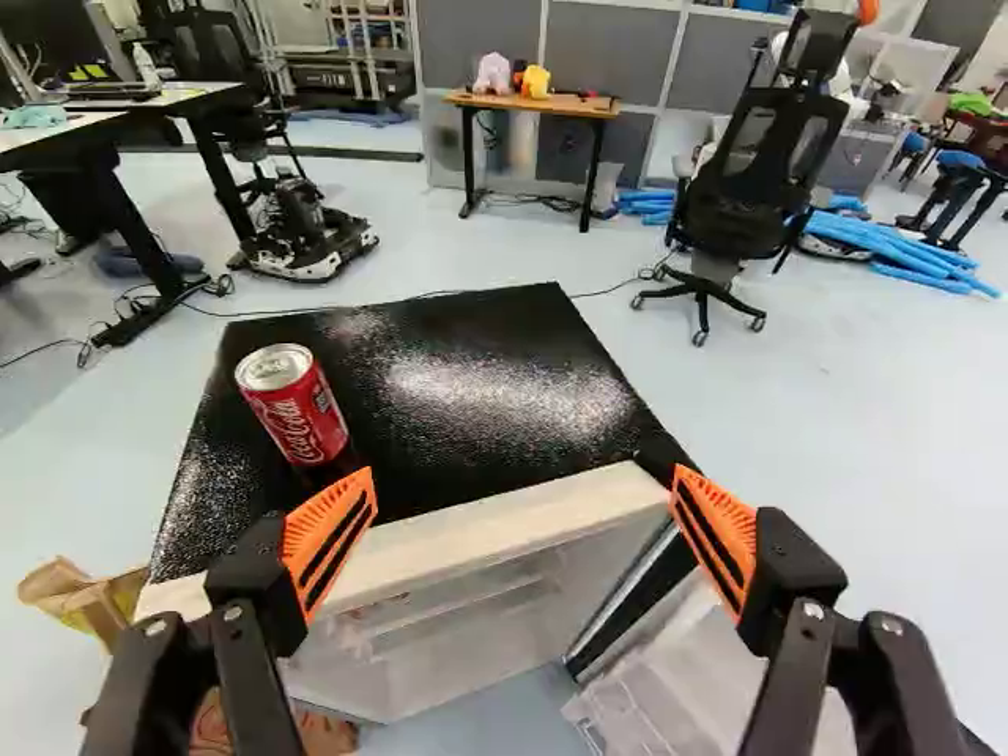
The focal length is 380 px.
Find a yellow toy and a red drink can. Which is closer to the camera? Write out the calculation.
Yellow toy: at (537, 77), depth ≈ 225.4 cm
Red drink can: at (281, 381), depth ≈ 29.3 cm
Compare the depths: 29.3 < 225.4
Answer: red drink can
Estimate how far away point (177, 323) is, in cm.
172.5
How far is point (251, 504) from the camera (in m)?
0.32
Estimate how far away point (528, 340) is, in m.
0.50
